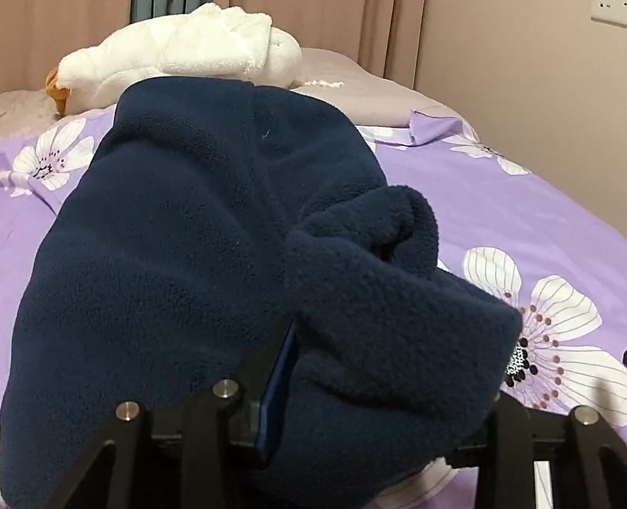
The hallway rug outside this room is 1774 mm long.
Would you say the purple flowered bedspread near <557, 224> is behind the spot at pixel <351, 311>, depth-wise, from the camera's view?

yes

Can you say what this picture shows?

A navy fleece item lies on a purple flowered bedspread, with black gripper parts at the bottom of the view.

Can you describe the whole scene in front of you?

You are looking across a bed covered in purple fabric with large white flowers, where a dark blue fleece item lies partly folded over. A white plush item rests at the far end, in front of pinkish-beige curtains. Black gripper parts with round metal fasteners reach in from the bottom, and a plain beige wall is on the right.

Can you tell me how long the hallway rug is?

The hallway rug is 1774 mm long.

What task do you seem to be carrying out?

Folding or handling a garment on a bed

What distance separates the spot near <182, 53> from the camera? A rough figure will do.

roughly 0.51 m

